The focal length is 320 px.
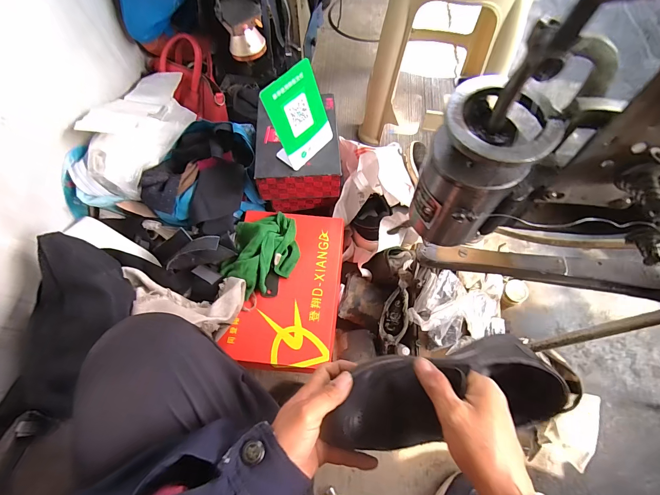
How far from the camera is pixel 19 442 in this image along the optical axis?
1.365ft

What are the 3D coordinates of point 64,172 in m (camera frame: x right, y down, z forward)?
(-0.515, -0.145, 0.623)

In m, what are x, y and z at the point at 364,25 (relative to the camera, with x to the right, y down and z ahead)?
(0.113, -0.736, 1.068)

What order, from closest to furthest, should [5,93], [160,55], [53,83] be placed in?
1. [5,93]
2. [53,83]
3. [160,55]

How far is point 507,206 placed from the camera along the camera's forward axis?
205mm

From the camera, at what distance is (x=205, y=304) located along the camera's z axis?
1.924 ft

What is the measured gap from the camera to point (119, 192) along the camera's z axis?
64.4cm

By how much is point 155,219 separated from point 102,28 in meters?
0.41

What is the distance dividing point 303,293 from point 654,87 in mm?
557

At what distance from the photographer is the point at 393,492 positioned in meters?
0.61

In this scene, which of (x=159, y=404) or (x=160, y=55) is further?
(x=160, y=55)

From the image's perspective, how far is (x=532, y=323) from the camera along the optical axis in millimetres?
729

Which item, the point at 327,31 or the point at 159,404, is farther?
the point at 327,31

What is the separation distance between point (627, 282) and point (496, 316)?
0.36 m

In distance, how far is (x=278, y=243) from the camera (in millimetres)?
635

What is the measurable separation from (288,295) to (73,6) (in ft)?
2.17

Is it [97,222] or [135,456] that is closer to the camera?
[135,456]

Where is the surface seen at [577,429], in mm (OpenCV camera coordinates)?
(457, 336, 593)

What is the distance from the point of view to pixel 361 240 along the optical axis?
2.484 ft

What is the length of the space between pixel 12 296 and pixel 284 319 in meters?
0.46

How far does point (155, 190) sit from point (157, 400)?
0.45m

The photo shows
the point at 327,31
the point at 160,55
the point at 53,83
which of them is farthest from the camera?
the point at 327,31

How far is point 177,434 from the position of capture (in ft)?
0.99
